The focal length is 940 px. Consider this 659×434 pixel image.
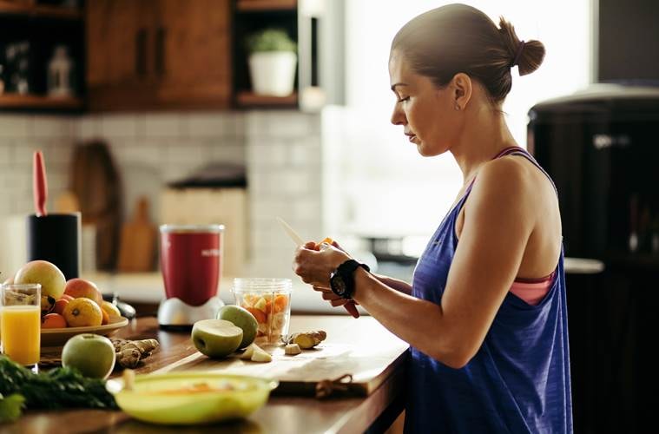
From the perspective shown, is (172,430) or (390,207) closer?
(172,430)

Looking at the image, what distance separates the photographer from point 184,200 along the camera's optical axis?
4.58m

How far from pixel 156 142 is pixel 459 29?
3183mm

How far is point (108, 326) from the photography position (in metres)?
1.93

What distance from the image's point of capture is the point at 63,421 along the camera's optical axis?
55.9 inches

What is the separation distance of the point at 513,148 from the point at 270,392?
659 mm

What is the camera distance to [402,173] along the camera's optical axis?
14.9 ft

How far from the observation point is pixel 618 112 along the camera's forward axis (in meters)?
3.46

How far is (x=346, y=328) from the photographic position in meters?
2.30

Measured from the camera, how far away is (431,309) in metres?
1.68

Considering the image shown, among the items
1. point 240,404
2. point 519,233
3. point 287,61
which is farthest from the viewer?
point 287,61

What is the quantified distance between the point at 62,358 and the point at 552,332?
94 cm

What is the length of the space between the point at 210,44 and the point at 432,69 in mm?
2681

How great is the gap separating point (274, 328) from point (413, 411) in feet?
1.27

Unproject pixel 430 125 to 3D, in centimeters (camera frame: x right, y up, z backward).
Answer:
(20, 18, -187)

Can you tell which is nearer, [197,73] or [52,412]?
[52,412]

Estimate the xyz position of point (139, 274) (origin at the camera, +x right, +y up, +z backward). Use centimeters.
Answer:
(-93, -28, -460)

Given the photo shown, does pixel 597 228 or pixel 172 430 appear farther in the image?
pixel 597 228

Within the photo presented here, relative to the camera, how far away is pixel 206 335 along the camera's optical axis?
72.7 inches

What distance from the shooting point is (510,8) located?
433cm

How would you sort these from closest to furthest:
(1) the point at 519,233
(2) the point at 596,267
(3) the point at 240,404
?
(3) the point at 240,404 → (1) the point at 519,233 → (2) the point at 596,267

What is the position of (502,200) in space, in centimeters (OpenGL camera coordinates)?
(31, 3, -166)

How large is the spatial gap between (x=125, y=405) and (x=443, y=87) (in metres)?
0.87
